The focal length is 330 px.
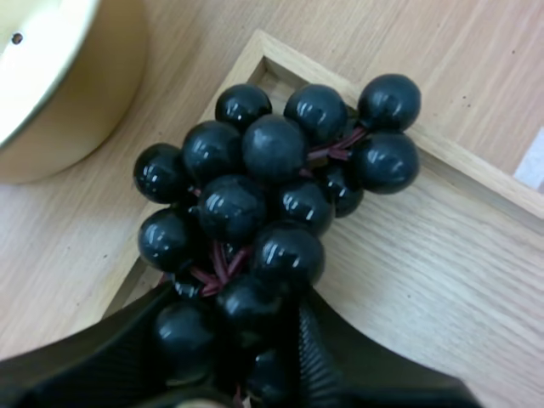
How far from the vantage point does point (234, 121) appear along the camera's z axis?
105 mm

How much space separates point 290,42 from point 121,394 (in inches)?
5.83

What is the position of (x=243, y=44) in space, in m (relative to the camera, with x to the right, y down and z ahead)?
(-0.014, -0.076, 0.153)

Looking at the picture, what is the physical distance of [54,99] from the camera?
0.093 m

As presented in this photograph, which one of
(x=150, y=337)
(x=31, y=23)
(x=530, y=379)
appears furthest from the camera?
(x=31, y=23)

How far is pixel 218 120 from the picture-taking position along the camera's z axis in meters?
0.108

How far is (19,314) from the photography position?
0.156 m

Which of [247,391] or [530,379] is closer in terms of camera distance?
[247,391]

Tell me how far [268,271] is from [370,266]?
66 mm

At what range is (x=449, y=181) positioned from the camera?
5.28 inches

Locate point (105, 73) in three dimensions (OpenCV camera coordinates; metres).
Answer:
(-0.061, -0.048, 0.118)

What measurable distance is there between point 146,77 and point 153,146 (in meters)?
0.067

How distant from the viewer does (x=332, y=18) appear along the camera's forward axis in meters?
0.150

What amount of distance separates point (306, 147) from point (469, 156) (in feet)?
0.225

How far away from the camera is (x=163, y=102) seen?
0.506 feet

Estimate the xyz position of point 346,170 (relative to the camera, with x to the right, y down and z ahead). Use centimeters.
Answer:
(2.3, -1.2, 10.7)

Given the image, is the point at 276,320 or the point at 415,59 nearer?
the point at 276,320

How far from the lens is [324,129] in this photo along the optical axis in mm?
101

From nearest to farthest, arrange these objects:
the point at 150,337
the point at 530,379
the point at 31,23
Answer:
the point at 150,337 < the point at 530,379 < the point at 31,23

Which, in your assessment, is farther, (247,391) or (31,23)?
(31,23)

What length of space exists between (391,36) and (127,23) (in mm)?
112

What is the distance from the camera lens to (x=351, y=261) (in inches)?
5.45

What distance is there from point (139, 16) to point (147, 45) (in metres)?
0.013
